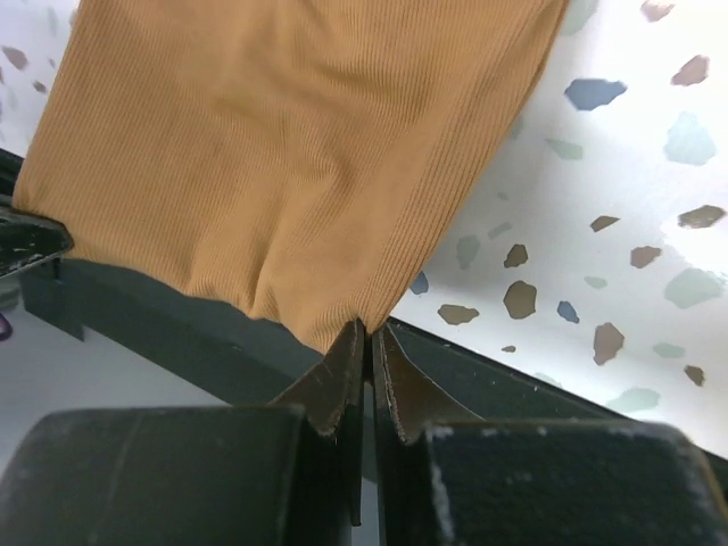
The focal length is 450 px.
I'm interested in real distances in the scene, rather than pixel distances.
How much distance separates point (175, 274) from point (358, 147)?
0.094 meters

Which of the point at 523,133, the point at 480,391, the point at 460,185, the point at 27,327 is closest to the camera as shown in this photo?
the point at 460,185

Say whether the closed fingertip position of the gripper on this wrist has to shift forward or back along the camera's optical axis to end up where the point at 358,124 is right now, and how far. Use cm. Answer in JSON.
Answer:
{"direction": "forward", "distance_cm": 2.9}

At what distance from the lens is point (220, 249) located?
191mm

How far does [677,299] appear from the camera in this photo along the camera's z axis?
0.580 ft

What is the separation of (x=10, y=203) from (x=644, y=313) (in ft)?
0.846

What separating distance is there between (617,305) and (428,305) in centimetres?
8.3

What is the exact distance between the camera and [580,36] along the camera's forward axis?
158mm

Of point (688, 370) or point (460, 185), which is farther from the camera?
point (688, 370)

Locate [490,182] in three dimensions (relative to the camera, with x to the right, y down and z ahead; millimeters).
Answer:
(50, -41, 189)

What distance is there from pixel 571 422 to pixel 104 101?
0.209 meters

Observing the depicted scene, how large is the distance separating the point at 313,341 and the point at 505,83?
10.6 centimetres

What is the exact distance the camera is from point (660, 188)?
16.5 centimetres

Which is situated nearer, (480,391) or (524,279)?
(524,279)

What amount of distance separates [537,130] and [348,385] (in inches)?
5.30

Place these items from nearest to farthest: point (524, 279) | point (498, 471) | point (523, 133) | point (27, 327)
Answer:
point (498, 471)
point (523, 133)
point (524, 279)
point (27, 327)

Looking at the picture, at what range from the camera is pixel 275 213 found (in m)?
0.189

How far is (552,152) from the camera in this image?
175mm

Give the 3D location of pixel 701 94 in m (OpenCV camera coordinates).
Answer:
(0.112, -0.063, 0.151)

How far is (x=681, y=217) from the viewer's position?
0.545ft

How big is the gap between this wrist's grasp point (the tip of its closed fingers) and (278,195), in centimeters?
7.8

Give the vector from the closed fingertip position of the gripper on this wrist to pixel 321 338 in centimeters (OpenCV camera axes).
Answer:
(-1.6, 0.2, 0.3)

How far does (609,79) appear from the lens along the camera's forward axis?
6.27 inches

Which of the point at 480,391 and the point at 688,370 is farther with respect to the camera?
the point at 480,391

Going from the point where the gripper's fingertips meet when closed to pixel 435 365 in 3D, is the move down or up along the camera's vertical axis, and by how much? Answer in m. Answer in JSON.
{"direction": "down", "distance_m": 0.026}

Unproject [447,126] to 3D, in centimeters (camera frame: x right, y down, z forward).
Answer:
(2.3, -4.8, 13.9)

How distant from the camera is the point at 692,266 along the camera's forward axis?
0.560ft
